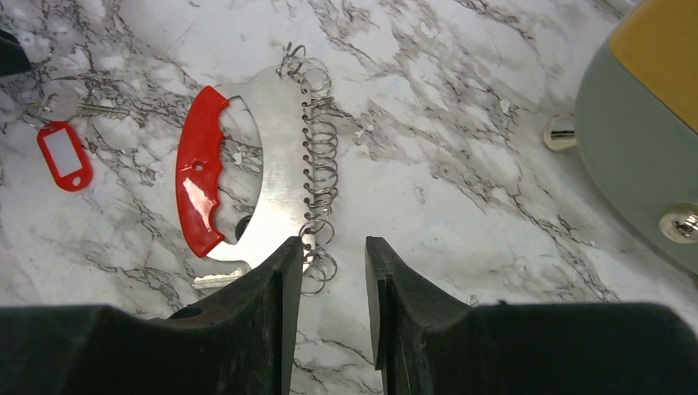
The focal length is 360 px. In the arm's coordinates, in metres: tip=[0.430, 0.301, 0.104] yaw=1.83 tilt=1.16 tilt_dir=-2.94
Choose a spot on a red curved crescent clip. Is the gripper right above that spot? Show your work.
Red curved crescent clip: at (199, 166)
Where the gripper would land: (325, 265)
Offset right in the picture ≈ -0.083 m
Offset up in the picture ≈ 0.064 m
Picture right, in the arm's axes = (cos(yaw), sin(yaw)) = (cos(1.83), sin(1.83)) = (-0.256, 0.967)
Picture up, in the arm's axes = (-sin(yaw), cos(yaw)) = (-0.967, -0.256)
Move = offset right * picture right + offset up * picture up = -0.083 * (-0.256, 0.967) + 0.064 * (-0.967, -0.256) = (-0.041, -0.097) m
New position = tip + move = (0.430, 0.301) + (-0.041, -0.097) = (0.389, 0.204) m
Length of the move = sqrt((-0.041)^2 + (-0.097)^2) = 0.105 m
Lined up (within 0.02 m)? 0.105 >= 0.02, so no
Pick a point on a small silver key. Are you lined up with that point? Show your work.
Small silver key: at (64, 107)
Where the gripper would land: (325, 265)
Offset right in the picture ≈ -0.173 m
Offset up in the picture ≈ 0.103 m
Picture right, in the arm's axes = (cos(yaw), sin(yaw)) = (cos(1.83), sin(1.83)) = (-0.256, 0.967)
Picture up, in the arm's axes = (-sin(yaw), cos(yaw)) = (-0.967, -0.256)
Move = offset right * picture right + offset up * picture up = -0.173 * (-0.256, 0.967) + 0.103 * (-0.967, -0.256) = (-0.055, -0.194) m
New position = tip + move = (0.430, 0.301) + (-0.055, -0.194) = (0.375, 0.107) m
Length of the move = sqrt((-0.055)^2 + (-0.194)^2) = 0.202 m
Lined up (within 0.02 m)? 0.202 >= 0.02, so no
